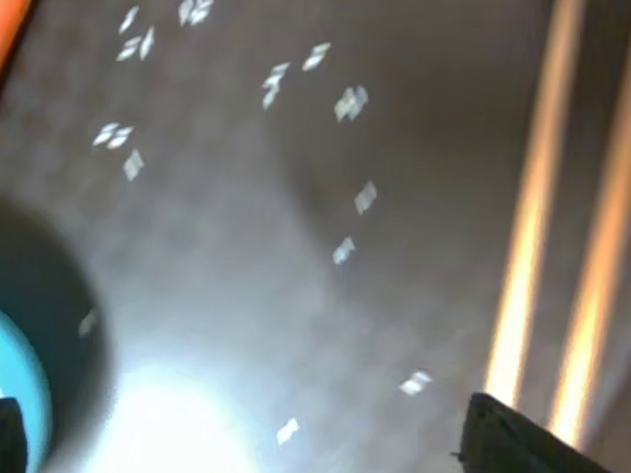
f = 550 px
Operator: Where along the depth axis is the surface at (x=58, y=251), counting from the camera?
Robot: It's roughly 202 millimeters from the lens.
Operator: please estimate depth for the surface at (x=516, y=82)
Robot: Roughly 201 millimeters.
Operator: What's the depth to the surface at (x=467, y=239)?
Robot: About 203 millimeters from the camera.
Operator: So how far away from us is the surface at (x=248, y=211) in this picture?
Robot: Estimated at 202 millimeters.
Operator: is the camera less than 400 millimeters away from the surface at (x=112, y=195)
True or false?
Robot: True
